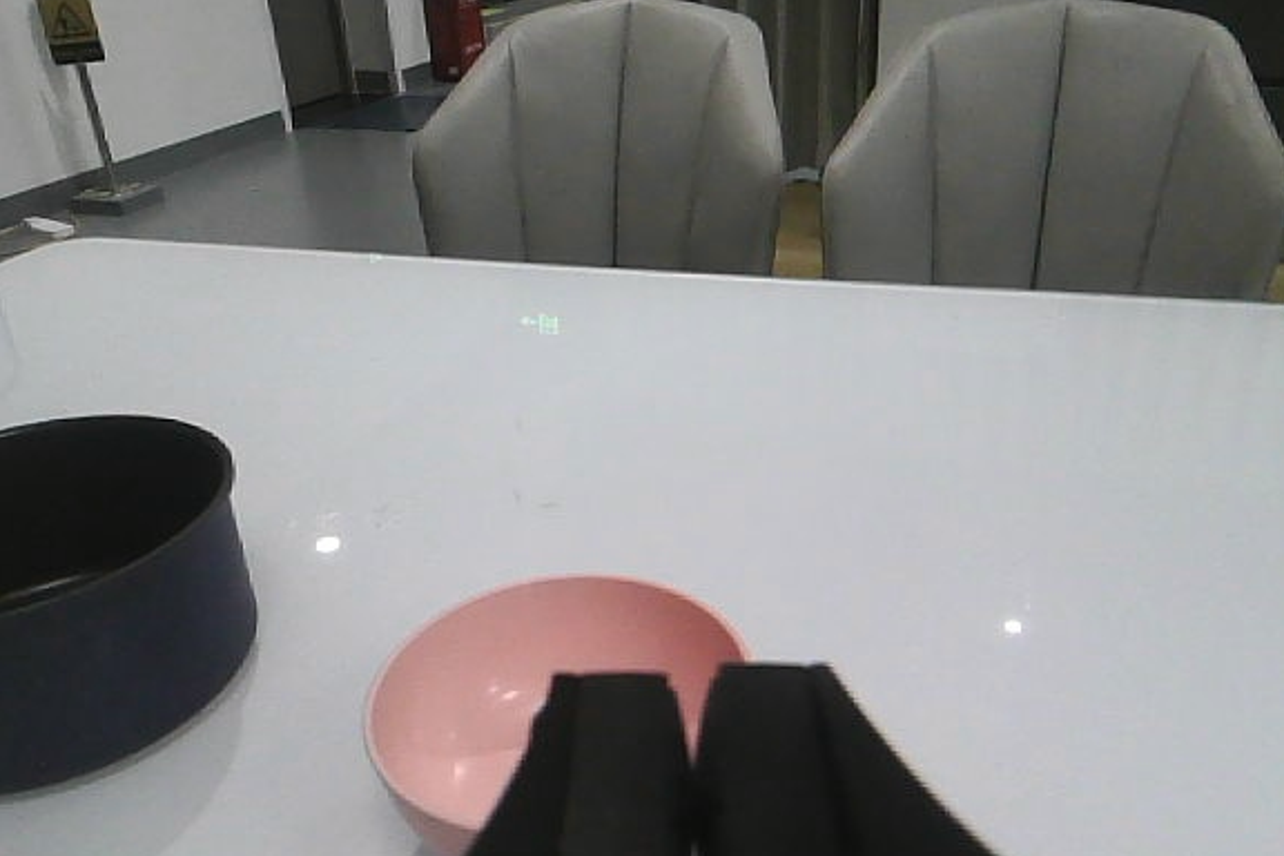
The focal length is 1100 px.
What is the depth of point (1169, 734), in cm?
43.4
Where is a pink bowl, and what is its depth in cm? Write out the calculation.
Location: (453, 705)
Opposite edges: (377, 767), (709, 609)
Span in pixels = √((709 − 377)² + (767 − 609)²) = 368 px
Real span ≈ 13.0 cm
Depth = focal length × real span / span in pixels = 1100 × 13.0 / 368 = 38.9 cm
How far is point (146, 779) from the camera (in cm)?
42.7
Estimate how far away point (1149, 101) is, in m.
1.180
